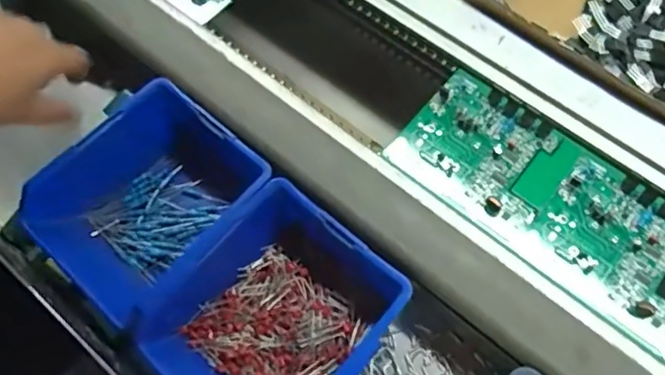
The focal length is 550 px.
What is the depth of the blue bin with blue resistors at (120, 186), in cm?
38.3
